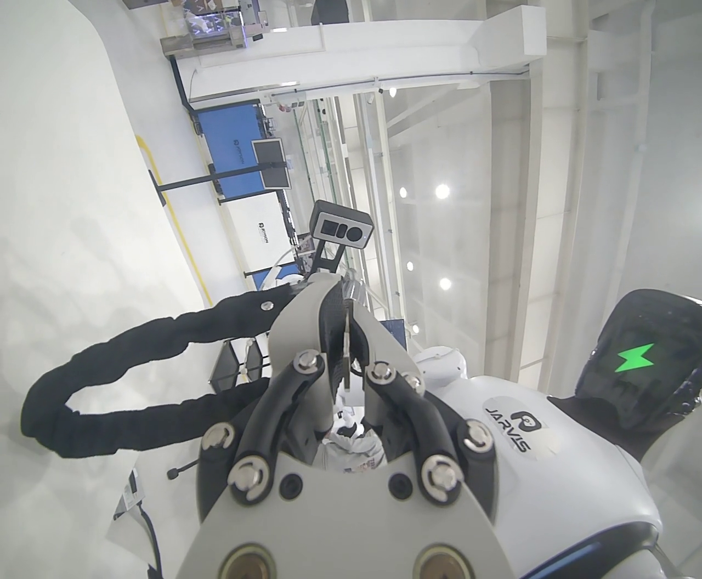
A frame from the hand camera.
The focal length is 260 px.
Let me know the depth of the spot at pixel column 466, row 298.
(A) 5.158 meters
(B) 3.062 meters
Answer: A
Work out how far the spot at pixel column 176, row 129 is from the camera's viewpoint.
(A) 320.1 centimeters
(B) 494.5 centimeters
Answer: A
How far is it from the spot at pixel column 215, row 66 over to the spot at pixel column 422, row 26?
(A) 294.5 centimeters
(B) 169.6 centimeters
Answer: A
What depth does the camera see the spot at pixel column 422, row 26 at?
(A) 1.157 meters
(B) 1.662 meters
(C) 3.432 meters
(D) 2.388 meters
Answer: C
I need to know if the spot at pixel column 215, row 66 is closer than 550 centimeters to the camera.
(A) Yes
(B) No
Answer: A
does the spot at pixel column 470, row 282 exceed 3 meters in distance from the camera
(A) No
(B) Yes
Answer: B
